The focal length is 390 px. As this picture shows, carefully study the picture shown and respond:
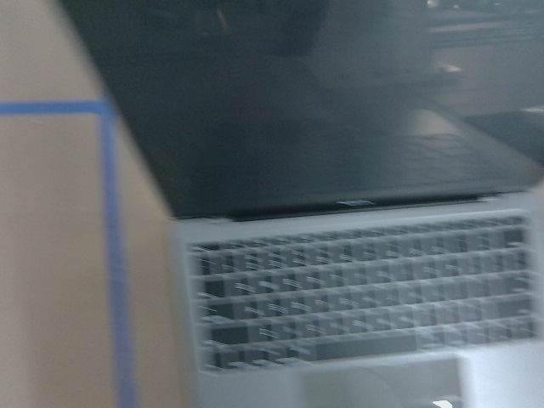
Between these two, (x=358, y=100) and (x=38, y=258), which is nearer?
(x=358, y=100)

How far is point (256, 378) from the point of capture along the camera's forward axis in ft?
1.01

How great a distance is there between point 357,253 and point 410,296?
0.06m

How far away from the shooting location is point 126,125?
0.20 meters

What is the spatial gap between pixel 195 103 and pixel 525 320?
1.045 ft

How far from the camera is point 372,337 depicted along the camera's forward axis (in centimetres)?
31.7

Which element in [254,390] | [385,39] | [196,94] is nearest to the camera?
[385,39]

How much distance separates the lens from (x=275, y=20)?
14.0 cm

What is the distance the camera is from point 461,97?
19.7 cm

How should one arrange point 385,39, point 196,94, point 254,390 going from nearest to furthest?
point 385,39
point 196,94
point 254,390

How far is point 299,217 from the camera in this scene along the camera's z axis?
0.32 meters

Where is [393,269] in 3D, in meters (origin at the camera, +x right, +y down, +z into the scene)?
(0.097, 0.051, 0.315)

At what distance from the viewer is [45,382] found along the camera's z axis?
0.31 m

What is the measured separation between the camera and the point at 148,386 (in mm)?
311

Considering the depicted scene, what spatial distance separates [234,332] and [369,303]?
11.0 centimetres

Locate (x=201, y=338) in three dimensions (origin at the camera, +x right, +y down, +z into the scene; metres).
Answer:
(-0.056, 0.105, 0.312)

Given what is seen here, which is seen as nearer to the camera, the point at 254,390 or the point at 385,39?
the point at 385,39

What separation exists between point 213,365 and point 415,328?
164 millimetres

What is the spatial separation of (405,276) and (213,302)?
0.503 feet

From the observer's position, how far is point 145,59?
0.508 feet

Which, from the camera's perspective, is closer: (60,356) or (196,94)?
(196,94)

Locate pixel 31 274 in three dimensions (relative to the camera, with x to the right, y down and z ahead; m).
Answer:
(-0.188, 0.054, 0.308)

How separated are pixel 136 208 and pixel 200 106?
0.500ft
